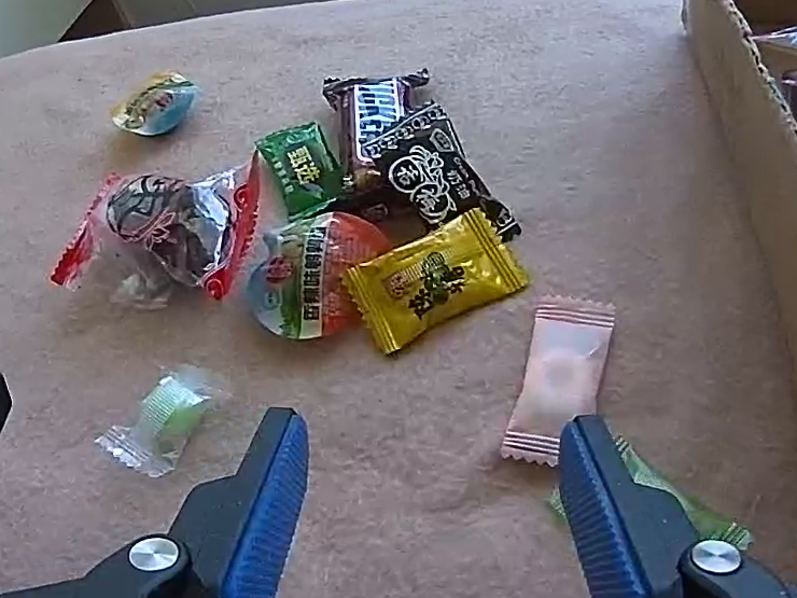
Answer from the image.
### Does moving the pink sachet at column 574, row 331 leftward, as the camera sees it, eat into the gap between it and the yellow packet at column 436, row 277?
yes

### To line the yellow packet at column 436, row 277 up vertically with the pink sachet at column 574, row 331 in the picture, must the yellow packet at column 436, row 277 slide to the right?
yes

